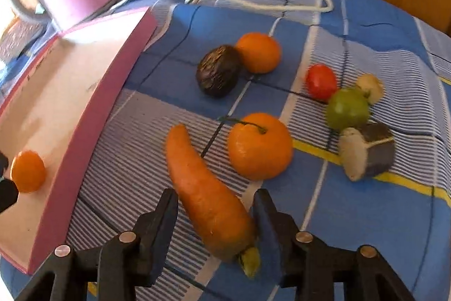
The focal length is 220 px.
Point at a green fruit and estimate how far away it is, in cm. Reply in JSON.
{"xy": [348, 109], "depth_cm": 12.8}
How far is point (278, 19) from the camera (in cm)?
21.1
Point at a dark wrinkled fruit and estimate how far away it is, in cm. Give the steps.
Location: (220, 66)
Edges: (201, 89), (238, 52)
Apparent span = sqrt((238 - 201)**2 + (89 - 52)**2) = 52 px
Actual span ~ 4.0 cm
Depth = focal length * actual span / apparent span = 220 * 4.0 / 52 = 16.9 cm
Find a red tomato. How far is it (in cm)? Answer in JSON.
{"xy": [321, 81], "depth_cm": 15.1}
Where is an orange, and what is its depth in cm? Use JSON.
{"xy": [260, 51], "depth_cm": 16.5}
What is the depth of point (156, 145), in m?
0.161
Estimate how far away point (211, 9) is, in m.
0.231
